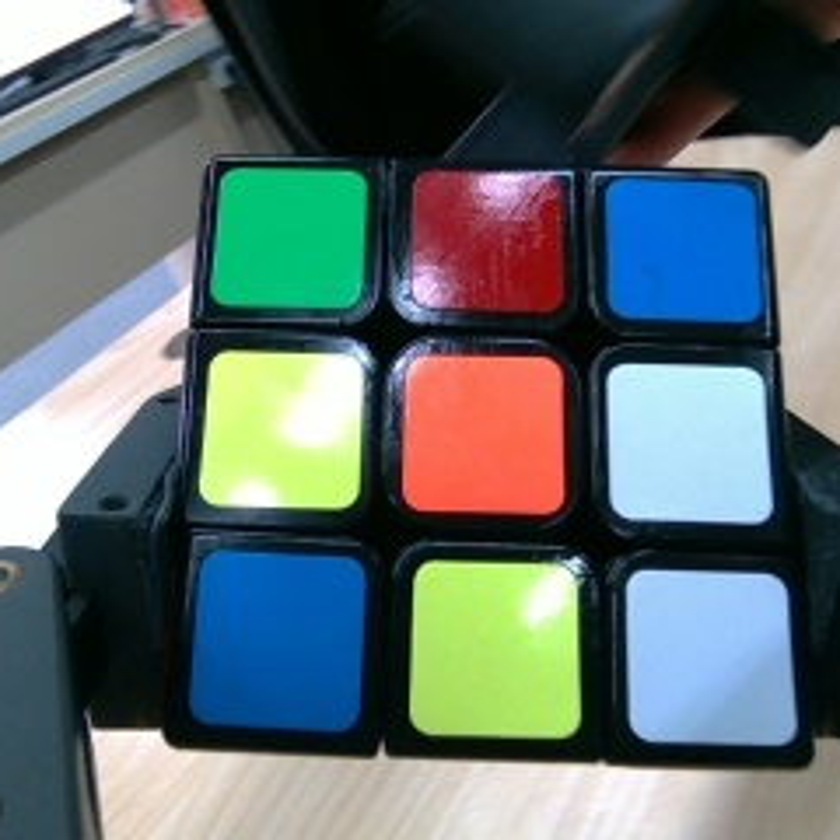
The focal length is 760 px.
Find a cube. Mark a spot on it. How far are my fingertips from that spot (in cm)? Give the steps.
Where the fingertips would meet: at (441, 433), depth ≈ 11.2 cm
Cube: at (491, 456), depth ≈ 7.7 cm
Forward = object depth - fingertip depth = 7.7 - 11.2 = -3.5 cm
Right of the fingertips ≈ 0.2 cm
Down from the fingertips ≈ 0.2 cm
Distance = sqrt(forward^2 + right^2 + down^2) = sqrt((-3.5)^2 + 0.2^2 + 0.2^2) = 3.5 cm
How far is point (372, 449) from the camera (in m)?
0.078
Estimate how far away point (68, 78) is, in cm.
179.5
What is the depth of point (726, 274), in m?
0.080
